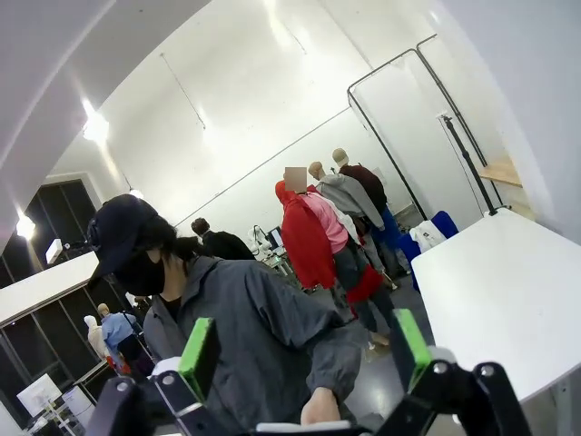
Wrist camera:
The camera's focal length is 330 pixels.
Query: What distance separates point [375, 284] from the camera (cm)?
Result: Approximately 246.6 cm
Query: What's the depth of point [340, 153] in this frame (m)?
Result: Approximately 3.355 m
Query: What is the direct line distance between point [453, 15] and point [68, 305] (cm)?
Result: Approximately 787.4 cm
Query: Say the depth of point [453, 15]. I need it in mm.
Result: Approximately 987 mm
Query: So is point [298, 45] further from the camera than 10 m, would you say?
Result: No
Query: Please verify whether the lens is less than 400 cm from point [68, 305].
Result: No
